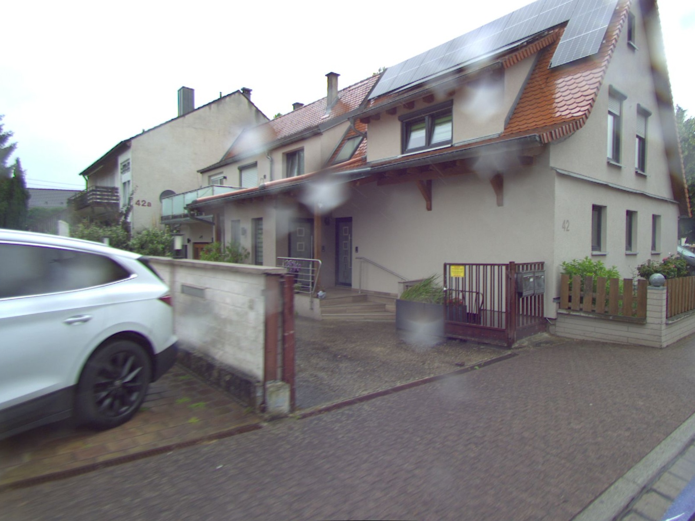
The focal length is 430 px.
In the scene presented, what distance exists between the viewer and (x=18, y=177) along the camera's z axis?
40444mm

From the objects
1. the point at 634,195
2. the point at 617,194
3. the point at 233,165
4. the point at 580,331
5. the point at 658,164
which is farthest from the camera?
the point at 233,165

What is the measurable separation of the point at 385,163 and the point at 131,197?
17.7 metres

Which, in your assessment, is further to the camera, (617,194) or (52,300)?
(617,194)

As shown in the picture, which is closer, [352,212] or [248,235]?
[352,212]

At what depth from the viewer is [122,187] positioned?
2452cm

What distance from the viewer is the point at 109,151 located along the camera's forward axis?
2408 centimetres

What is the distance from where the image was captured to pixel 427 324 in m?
8.23

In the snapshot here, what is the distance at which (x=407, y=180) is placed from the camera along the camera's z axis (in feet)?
31.7

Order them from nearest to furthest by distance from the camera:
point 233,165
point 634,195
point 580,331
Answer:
point 580,331, point 634,195, point 233,165

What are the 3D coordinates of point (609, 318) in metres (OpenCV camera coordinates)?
(4.71, 0.99, 7.55)

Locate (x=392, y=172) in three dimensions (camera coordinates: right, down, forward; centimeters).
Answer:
(103, -190, 963)

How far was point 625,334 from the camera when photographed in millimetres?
6741

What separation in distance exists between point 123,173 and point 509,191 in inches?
896

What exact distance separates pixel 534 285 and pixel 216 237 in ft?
36.6

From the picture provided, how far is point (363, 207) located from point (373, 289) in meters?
2.15

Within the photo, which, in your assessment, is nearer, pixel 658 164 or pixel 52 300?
pixel 52 300

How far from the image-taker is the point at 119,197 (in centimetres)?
2450

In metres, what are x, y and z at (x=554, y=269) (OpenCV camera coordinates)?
(3.70, 0.16, 7.54)

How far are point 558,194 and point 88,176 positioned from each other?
108 feet

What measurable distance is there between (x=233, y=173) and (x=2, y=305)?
1738 centimetres

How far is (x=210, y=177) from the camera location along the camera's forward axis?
22185 millimetres

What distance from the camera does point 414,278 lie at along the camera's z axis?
10172 mm
